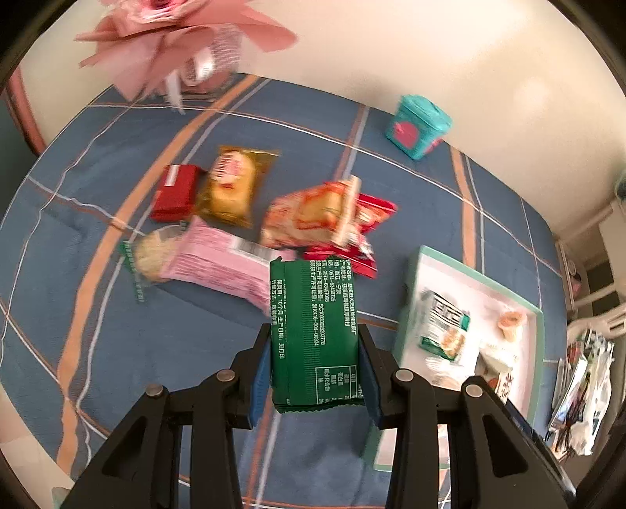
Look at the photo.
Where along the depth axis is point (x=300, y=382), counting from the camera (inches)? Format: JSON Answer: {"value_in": 3.8}
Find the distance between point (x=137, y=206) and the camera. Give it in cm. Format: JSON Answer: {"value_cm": 21.6}
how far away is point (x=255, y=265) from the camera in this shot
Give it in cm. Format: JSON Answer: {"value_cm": 18.8}
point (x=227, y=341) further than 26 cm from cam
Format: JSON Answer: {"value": false}
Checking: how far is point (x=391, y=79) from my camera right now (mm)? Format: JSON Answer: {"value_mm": 314}
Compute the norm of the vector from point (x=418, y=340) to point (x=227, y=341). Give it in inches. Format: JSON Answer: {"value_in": 6.9}
